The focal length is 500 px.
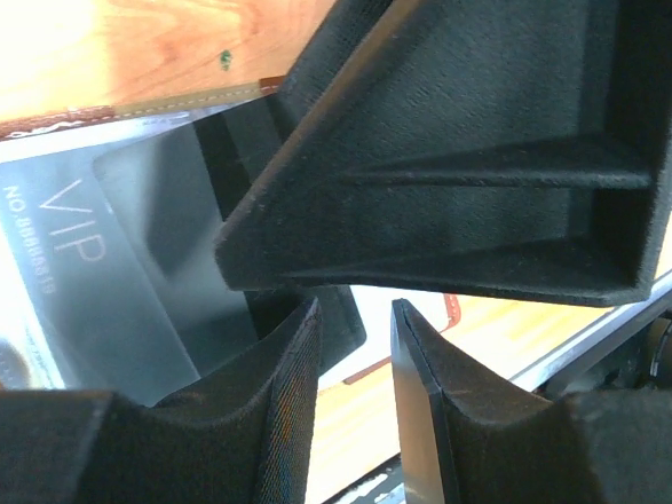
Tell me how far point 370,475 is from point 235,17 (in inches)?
6.66

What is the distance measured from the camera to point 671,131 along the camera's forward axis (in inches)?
2.60

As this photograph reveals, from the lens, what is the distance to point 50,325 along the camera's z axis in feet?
0.389

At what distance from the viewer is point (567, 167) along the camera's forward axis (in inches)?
3.00

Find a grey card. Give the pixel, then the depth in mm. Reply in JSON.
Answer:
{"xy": [79, 277], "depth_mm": 122}

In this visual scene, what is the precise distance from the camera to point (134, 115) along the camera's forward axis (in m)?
0.138

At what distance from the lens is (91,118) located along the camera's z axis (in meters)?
0.133

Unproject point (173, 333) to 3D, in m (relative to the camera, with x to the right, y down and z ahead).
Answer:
(-0.043, 0.022, 0.134)

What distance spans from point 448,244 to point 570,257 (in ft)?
0.075

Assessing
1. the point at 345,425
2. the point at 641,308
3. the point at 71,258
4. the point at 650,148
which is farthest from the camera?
the point at 641,308

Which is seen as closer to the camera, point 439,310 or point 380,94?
point 380,94

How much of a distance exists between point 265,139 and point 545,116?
0.089 meters

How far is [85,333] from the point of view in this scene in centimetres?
12.3

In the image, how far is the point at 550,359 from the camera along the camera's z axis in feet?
0.797

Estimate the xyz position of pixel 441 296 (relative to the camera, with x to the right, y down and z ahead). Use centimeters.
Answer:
(4.3, 1.8, 20.1)

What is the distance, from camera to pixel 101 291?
4.89 inches

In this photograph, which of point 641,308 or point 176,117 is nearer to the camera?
point 176,117
